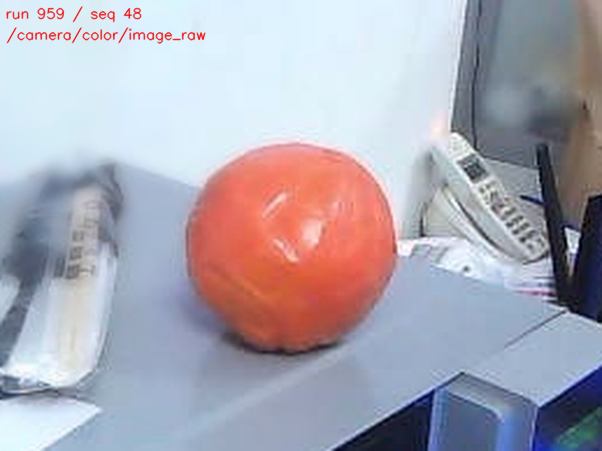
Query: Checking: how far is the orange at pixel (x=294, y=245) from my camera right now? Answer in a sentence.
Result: Relative to the camera, the orange at pixel (x=294, y=245) sits at a depth of 0.352 m.
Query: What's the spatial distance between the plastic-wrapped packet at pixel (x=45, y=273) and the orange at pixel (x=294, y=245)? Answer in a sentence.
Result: The actual distance between the plastic-wrapped packet at pixel (x=45, y=273) and the orange at pixel (x=294, y=245) is close to 0.120 m.
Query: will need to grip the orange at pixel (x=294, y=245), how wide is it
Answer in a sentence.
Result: The true width of the orange at pixel (x=294, y=245) is 0.073 m.
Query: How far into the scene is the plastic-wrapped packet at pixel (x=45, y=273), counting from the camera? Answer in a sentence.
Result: The plastic-wrapped packet at pixel (x=45, y=273) has a depth from the camera of 0.429 m.
